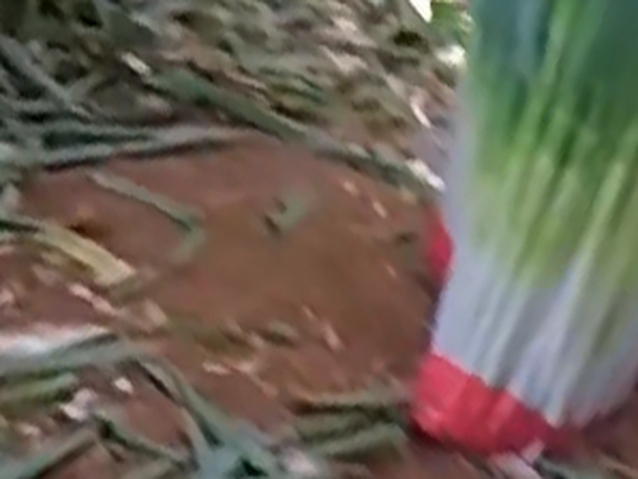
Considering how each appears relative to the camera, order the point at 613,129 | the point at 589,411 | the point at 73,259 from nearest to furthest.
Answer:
the point at 613,129, the point at 589,411, the point at 73,259

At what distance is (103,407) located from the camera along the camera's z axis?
1478 millimetres

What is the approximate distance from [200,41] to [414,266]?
2.896 feet

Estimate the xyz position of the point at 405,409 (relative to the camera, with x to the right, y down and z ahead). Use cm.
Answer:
(9.8, 19.2, 153.4)

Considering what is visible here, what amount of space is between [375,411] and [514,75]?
0.404m

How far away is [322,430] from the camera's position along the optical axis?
4.831 feet

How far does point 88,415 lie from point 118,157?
62.0cm

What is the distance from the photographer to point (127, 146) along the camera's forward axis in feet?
6.594

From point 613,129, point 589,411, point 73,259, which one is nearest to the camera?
point 613,129

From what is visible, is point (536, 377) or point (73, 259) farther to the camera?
point (73, 259)

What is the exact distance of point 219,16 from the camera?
277.0 centimetres

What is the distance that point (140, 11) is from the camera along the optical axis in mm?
2629

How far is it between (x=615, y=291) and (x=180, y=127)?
86.7 centimetres

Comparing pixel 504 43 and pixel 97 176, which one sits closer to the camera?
pixel 504 43

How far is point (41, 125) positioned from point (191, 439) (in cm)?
62.4

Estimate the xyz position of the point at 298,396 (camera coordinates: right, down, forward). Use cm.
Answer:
(-2.4, 18.6, 161.9)

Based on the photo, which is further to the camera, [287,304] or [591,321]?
[287,304]

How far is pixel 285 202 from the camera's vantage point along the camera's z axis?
2.077m

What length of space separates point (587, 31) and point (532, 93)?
9.2cm

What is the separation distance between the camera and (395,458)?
1444mm

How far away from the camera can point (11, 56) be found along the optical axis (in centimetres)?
233.1

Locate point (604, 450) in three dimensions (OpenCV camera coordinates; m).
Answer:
(0.328, 0.242, 1.554)

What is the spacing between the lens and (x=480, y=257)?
1.484m
